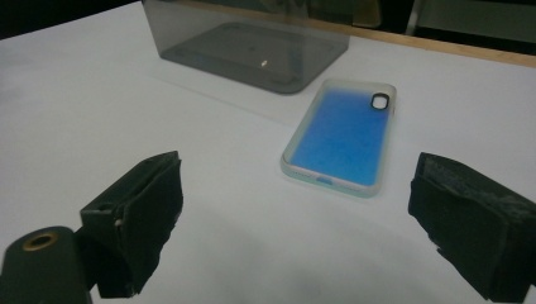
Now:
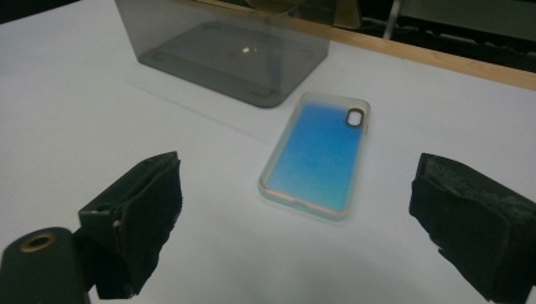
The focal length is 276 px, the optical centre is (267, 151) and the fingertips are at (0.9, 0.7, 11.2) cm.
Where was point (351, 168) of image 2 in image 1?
[379, 147]
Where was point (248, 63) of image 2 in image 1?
[268, 56]
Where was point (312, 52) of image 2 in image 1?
[333, 46]
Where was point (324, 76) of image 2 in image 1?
[345, 66]
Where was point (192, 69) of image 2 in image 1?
[213, 62]
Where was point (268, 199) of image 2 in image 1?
[290, 176]
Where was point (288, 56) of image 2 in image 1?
[309, 49]
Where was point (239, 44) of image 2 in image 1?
[259, 41]
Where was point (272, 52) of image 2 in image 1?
[292, 46]
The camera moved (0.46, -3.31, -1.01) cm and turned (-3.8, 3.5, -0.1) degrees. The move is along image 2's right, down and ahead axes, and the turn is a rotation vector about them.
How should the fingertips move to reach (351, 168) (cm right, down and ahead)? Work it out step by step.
Same point in image 1: (379, 147)
Lens distortion: small
Without the rotation = (379, 147) rotated by (3.8, -3.5, 0.1) degrees = (360, 129)
Disparity in y = 129 - 168 = -39 px
Pixels from centre = 129 - 151 = -22 px
Depth = (focal length * move down - pixels from centre * move ahead) / disparity = (276 * (-3.31) - (-22) * (-1.01)) / (-39) = (-913.56 - 22.22) / (-39) = -935.78 / (-39) = 24.0 cm
Right of the camera = (x - centre x) * depth / focal length = (351 - 267) * 24.0 / 276 = 7.3 cm
Down from the camera = (y - centre y) * depth / focal length = (168 - 151) * 24.0 / 276 = 1.5 cm
From the fingertips = (right, down, depth) - fingertips = (7.3, 1.5, 24.0) - (0.9, 0.7, 11.2) = (6.4, 0.8, 12.8) cm
Is that point where the fingertips would close? no
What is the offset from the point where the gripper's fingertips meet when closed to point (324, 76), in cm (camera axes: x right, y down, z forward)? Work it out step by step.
Same point in image 1: (345, 66)
Lens distortion: small
Without the rotation = (345, 66) rotated by (3.8, -3.5, 0.1) degrees = (329, 47)
Disparity in y = 47 - 76 = -29 px
Pixels from centre = 47 - 151 = -104 px
Depth = (focal length * move down - pixels from centre * move ahead) / disparity = (276 * (-3.31) - (-104) * (-1.01)) / (-29) = (-913.56 - 105.04) / (-29) = -1018.6 / (-29) = 35.1 cm
Right of the camera = (x - centre x) * depth / focal length = (324 - 267) * 35.1 / 276 = 7.2 cm
Down from the camera = (y - centre y) * depth / focal length = (76 - 151) * 35.1 / 276 = -9.5 cm
From the fingertips = (right, down, depth) - fingertips = (7.2, -9.5, 35.1) - (0.9, 0.7, 11.2) = (6.3, -10.2, 23.9) cm
Is that point where the fingertips would close? no
